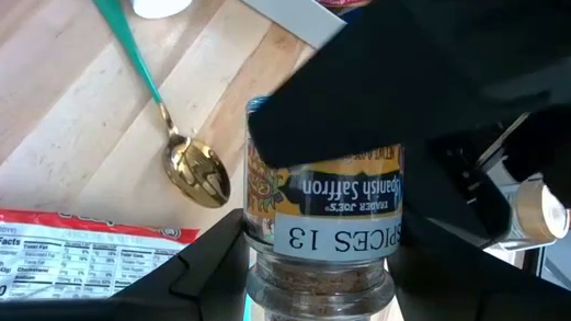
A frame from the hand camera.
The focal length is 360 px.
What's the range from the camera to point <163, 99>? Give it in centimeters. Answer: 28.1 centimeters
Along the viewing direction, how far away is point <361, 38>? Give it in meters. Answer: 0.063 meters
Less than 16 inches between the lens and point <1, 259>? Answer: yep
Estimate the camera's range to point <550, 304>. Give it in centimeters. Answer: 4.6 centimeters
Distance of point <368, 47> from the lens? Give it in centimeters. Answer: 6.2 centimeters
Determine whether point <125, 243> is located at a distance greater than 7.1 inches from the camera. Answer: yep
